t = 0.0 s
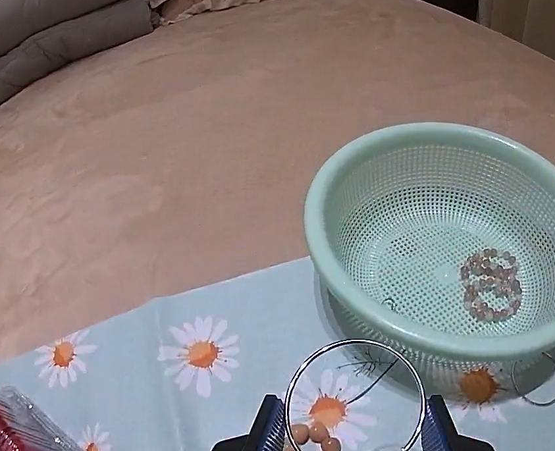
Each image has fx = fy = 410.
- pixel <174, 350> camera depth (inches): 11
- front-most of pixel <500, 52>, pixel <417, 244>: pixel <417, 244>
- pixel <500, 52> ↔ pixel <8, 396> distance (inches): 36
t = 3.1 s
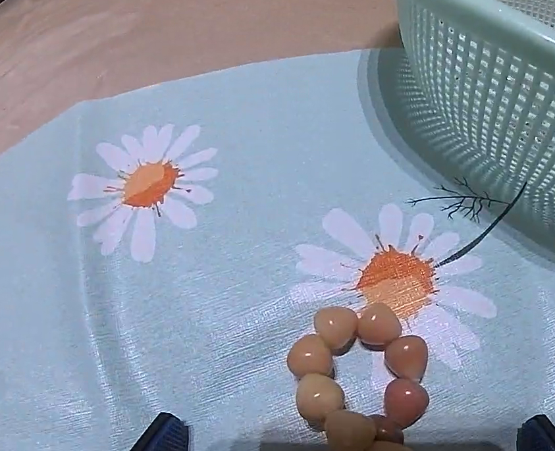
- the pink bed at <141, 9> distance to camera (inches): 12
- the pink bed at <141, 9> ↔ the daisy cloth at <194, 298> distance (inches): 11
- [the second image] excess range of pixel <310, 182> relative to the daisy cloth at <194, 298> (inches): 1
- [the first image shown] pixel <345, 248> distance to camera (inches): 12
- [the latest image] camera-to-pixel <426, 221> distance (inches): 5
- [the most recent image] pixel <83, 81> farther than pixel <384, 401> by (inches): 5
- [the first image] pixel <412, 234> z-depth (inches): 13
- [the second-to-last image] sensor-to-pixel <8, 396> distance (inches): 10
